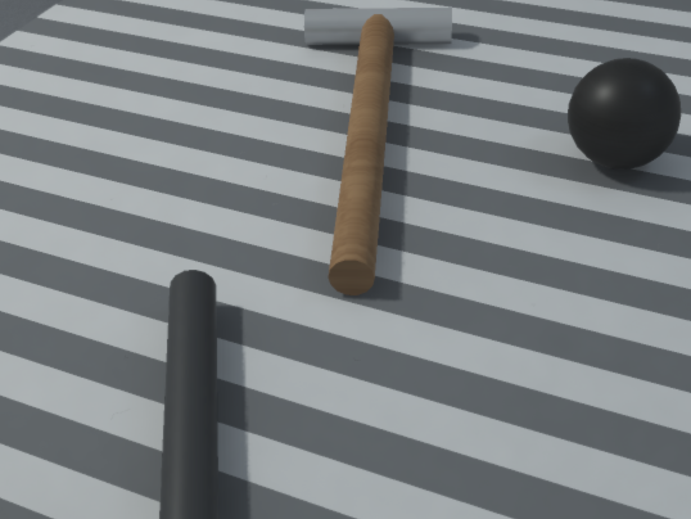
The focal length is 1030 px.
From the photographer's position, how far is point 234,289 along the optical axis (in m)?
0.565

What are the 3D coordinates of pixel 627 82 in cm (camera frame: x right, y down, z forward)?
(16.3, -10.2, 59.6)

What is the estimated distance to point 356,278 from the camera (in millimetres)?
547

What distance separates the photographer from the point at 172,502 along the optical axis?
1.382 feet

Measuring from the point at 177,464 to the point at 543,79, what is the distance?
42.3 cm

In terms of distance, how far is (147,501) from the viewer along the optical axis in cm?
45.3

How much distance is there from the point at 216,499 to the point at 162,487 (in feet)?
0.077

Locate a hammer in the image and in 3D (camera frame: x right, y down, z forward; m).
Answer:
(367, 123), at (0.014, -0.085, 0.646)

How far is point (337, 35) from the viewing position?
77.2cm

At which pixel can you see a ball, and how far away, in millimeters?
[624,113], 594 millimeters

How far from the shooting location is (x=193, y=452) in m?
0.441

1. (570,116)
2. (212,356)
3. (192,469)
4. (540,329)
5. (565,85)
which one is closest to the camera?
(192,469)

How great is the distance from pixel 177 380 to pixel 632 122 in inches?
11.92

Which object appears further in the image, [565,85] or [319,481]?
[565,85]

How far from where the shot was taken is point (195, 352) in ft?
1.608

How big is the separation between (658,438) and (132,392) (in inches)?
9.91

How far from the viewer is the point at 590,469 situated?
1.496 feet

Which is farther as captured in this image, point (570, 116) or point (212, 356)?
point (570, 116)

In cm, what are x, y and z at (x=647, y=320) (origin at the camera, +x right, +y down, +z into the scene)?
(15.6, 3.2, 53.0)
